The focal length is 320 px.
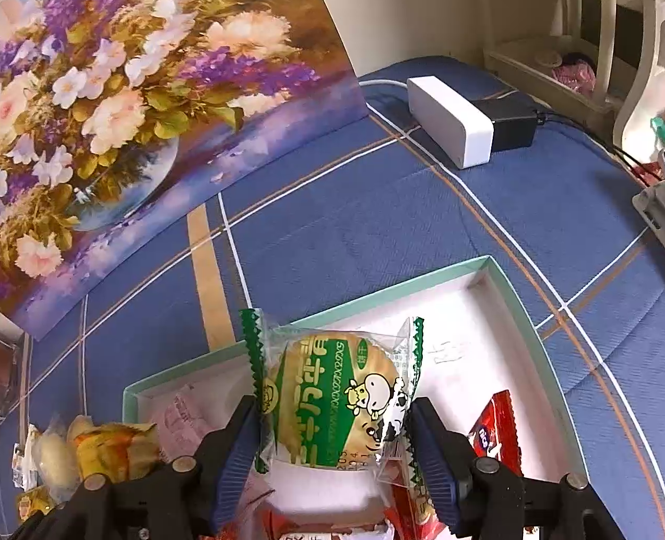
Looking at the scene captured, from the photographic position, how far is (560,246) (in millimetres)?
198

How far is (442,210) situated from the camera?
0.24 m

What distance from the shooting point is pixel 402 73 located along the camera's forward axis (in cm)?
38.5

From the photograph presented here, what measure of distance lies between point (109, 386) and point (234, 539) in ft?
0.67

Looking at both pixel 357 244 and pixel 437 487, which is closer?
pixel 437 487

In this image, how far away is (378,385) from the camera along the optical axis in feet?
0.32

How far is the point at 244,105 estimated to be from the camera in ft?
0.95

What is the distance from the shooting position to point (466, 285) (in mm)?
198

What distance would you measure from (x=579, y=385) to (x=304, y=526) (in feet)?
0.63

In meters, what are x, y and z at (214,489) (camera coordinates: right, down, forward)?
(-0.029, 0.052, 0.061)

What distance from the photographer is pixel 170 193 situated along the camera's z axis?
0.32 meters

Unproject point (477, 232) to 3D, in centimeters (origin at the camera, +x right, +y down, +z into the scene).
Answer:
(10.9, -3.1, 22.4)

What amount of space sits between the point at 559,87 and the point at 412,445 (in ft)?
1.50

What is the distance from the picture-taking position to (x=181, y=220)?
1.114 feet

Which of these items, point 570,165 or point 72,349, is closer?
point 570,165

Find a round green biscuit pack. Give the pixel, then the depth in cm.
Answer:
(334, 399), 9.7 cm

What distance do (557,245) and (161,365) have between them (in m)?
0.34

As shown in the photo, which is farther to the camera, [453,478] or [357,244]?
[357,244]
